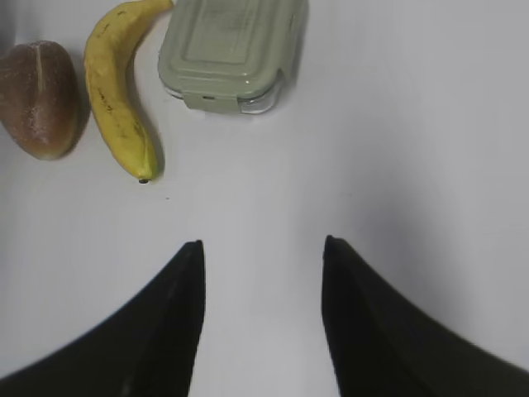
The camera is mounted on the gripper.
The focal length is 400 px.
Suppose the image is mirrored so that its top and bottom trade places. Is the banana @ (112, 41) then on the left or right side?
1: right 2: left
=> 2: left
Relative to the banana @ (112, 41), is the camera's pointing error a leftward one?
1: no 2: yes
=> 1: no
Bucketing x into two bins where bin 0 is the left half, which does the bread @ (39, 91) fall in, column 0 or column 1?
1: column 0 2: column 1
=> 1: column 0
